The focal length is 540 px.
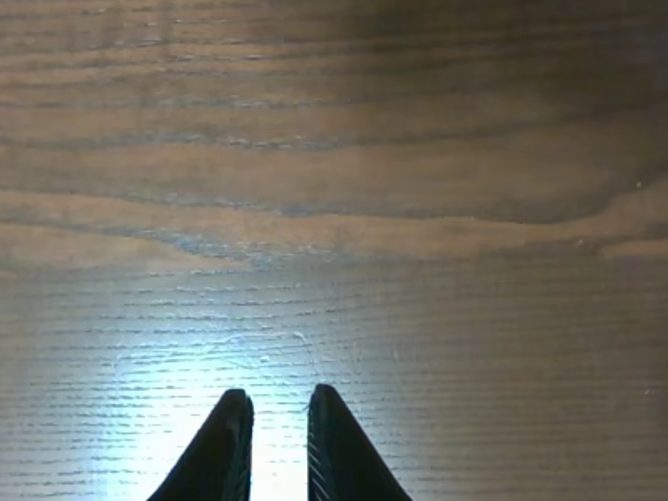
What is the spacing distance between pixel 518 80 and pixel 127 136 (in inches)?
6.09

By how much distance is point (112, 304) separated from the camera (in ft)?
0.716

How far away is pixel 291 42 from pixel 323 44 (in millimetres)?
12

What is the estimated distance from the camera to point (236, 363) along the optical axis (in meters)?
0.223

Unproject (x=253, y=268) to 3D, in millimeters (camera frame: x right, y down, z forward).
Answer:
(-33, 7, 219)

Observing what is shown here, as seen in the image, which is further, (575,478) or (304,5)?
(575,478)

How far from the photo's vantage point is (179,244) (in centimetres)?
21.6

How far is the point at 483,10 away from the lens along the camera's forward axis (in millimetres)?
210

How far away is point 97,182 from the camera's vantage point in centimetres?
21.2

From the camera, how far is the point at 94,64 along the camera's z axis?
0.206 metres

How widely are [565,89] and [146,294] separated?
0.604 feet

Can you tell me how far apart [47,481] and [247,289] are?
0.124 m

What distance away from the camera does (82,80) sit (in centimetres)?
20.7

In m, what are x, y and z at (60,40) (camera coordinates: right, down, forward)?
(-0.110, -0.084, 0.204)

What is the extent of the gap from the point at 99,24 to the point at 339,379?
0.173 metres

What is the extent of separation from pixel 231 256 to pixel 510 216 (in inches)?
4.38

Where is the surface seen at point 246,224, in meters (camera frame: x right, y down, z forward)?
(-0.036, -0.011, 0.216)

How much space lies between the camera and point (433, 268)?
8.70 inches

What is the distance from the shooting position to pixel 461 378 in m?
0.227
